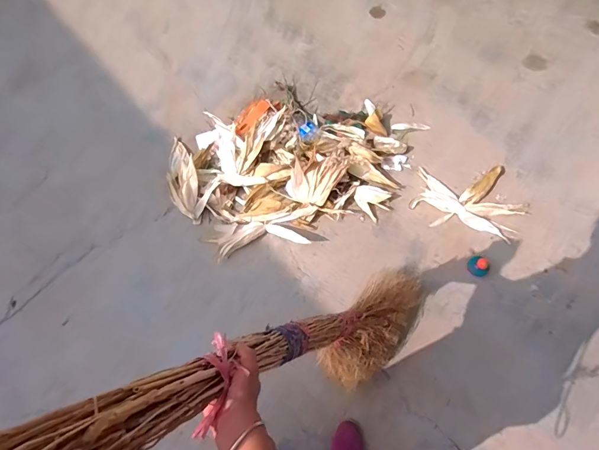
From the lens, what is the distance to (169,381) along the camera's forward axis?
413 millimetres

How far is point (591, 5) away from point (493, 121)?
103.5 centimetres

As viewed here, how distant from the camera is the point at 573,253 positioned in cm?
140.2

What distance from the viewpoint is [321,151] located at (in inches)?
58.23

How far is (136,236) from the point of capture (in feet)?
4.84

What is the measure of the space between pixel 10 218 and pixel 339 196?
50.77 inches

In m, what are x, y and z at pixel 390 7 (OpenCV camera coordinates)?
(0.484, -1.159, 2.017)

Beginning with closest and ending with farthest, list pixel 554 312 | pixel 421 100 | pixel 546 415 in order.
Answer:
1. pixel 546 415
2. pixel 554 312
3. pixel 421 100

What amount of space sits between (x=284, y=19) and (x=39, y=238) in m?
1.56

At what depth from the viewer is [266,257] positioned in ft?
4.59

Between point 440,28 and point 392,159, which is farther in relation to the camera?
point 440,28

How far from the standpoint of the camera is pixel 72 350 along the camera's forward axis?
132.4 cm

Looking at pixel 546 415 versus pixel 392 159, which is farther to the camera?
pixel 392 159

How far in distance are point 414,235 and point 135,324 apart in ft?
3.52

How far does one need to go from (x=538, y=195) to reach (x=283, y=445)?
4.308 feet

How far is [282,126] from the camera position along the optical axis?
154.4 centimetres

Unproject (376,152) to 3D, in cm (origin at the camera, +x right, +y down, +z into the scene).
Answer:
(30.5, -28.8, 150.4)

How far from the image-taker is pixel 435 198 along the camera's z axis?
147.5 centimetres

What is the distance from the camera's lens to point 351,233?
56.29 inches

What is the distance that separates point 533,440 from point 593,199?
0.94 m

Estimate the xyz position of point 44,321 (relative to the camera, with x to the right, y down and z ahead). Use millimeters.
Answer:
(-916, 348, 1360)

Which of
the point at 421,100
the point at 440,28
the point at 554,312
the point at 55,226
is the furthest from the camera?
the point at 440,28

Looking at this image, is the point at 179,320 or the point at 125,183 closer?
the point at 179,320
